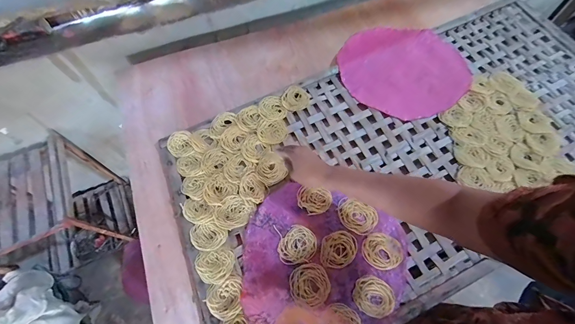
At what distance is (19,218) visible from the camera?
94.9 cm

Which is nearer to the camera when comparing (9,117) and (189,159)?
(189,159)

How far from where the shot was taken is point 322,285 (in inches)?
21.71

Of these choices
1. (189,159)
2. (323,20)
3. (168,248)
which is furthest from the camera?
(323,20)

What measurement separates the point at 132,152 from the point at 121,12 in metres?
0.52

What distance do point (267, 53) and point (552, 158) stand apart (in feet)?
2.56

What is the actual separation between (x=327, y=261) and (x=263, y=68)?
566 millimetres

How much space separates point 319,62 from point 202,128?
39.1 centimetres

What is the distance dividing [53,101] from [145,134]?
20.27 inches

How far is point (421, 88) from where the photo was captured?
2.516ft

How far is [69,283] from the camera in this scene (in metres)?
1.26

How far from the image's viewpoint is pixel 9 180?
1.02 metres

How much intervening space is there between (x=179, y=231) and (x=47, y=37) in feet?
2.47

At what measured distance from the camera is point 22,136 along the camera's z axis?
1030mm

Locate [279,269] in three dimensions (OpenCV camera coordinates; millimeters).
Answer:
(-16, 220, 569)

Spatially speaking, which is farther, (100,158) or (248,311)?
(100,158)

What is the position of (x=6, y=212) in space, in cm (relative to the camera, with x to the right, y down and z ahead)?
(-98.8, 17.6, 97.8)

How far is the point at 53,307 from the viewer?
1024 mm

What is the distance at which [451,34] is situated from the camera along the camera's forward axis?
2.782 ft

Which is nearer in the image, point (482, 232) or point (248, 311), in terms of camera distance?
point (482, 232)

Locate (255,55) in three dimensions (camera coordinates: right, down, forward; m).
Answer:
(-0.097, -0.323, 0.846)

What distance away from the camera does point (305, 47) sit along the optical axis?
2.841ft

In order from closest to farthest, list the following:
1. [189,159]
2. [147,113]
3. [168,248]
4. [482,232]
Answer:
[482,232], [168,248], [189,159], [147,113]
